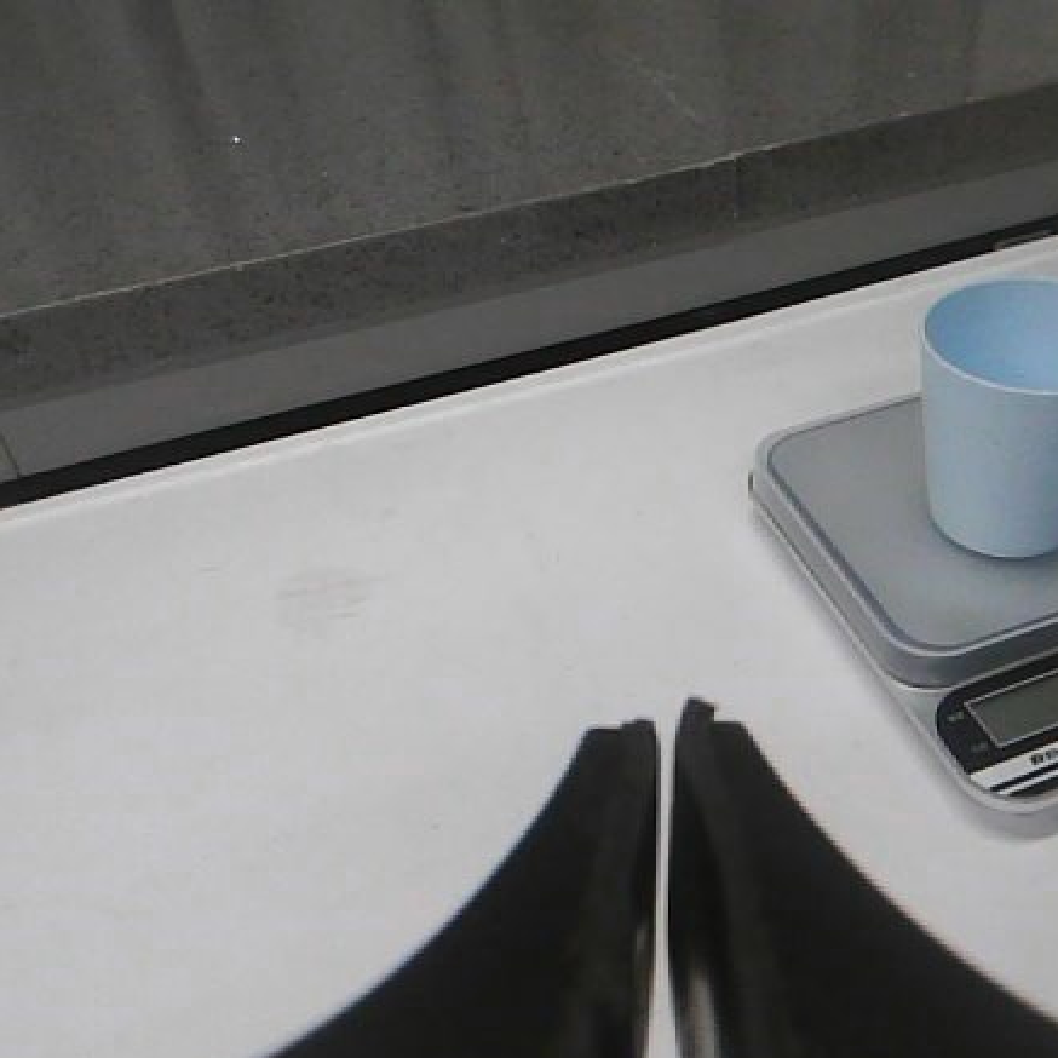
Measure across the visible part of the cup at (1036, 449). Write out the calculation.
Actual size ≈ 10.0 cm
Opposite edges: (1036, 279), (1036, 555)
Apparent size = 555 - 279 = 276 px
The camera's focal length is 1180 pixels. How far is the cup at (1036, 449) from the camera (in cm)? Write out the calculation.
Depth = focal length · actual size / apparent size = 1180 · 10.0 / 276 = 42.8 cm
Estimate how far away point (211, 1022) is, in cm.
36.5
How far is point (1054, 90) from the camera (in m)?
0.647
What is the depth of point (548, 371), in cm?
63.5
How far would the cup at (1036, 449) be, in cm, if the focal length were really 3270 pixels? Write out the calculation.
Depth = focal length · actual size / apparent size = 3270 · 10.0 / 276 = 118.5 cm
